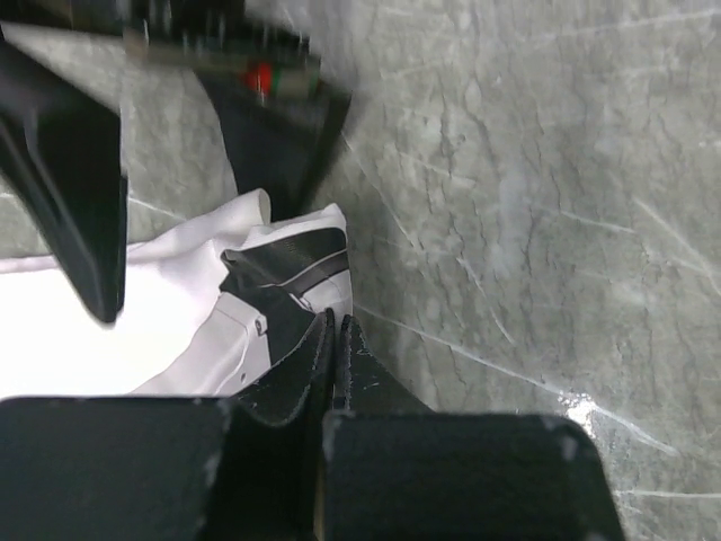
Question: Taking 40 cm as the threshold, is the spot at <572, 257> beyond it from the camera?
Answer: no

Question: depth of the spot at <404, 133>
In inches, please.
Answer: It's about 8.5 in away.

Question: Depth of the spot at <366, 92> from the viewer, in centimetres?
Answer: That's 22.2 cm.

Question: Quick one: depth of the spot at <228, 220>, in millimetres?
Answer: Roughly 194 mm.

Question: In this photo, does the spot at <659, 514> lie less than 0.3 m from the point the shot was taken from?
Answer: yes

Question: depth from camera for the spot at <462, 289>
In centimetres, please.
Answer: That's 20.4 cm.

